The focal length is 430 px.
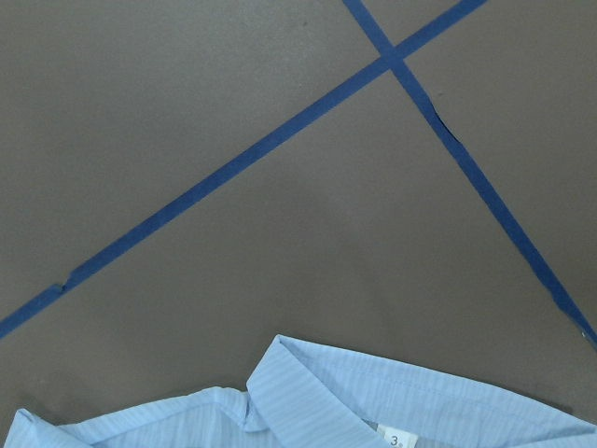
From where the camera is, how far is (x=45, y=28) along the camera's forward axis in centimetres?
29.3

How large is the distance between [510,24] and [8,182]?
0.348 m

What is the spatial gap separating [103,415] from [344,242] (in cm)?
19.2

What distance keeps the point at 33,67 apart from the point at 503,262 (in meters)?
0.337

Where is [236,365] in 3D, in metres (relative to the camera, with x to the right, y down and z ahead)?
(-0.041, 0.092, 0.278)

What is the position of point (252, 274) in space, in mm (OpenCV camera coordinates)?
(-31, 34, 279)

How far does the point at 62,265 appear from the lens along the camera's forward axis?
0.935ft

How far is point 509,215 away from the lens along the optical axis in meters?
0.274

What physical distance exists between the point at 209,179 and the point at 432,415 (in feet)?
0.678

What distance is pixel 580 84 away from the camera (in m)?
0.276

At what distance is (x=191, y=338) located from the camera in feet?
0.917

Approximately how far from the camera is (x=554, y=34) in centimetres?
27.8

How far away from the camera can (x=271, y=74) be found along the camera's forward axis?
0.285 metres

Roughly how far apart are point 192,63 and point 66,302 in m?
0.179

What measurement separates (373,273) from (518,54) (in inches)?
6.69

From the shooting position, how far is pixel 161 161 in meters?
0.285

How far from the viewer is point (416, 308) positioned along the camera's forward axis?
27.5 cm

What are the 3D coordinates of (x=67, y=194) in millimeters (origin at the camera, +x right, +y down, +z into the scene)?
(-154, -19, 287)
